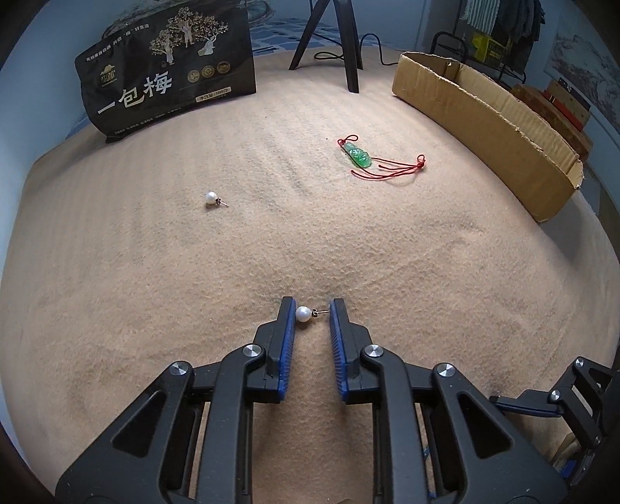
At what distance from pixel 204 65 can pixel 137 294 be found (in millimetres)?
263

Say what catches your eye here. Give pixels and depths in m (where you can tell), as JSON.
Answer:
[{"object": "black tripod", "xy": [346, 42], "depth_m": 0.233}, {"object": "black printed bag", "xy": [167, 73], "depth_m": 0.195}, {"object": "cardboard box", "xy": [484, 116], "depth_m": 0.162}, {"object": "pearl stud earring", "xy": [303, 313], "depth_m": 0.118}, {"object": "red cord", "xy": [381, 176]}]

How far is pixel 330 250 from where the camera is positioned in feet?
0.466

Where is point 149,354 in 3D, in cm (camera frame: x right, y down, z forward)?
(-9.4, 6.4, 10.5)

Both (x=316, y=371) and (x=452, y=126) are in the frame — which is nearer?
(x=316, y=371)

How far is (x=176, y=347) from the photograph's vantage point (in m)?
0.109

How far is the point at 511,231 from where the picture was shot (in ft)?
0.505

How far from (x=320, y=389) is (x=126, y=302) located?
13.1cm

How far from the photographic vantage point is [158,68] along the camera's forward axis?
18.4 centimetres

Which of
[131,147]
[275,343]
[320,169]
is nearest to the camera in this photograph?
[275,343]

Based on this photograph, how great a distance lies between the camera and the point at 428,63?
0.242 metres

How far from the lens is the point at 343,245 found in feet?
0.473

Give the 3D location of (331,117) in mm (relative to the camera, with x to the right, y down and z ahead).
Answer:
(21, -131, 222)

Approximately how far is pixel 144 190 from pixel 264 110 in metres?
0.151

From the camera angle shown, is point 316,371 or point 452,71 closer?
point 316,371

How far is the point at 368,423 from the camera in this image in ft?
0.305

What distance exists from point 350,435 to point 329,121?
0.254 m

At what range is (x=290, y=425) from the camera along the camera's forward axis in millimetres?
93
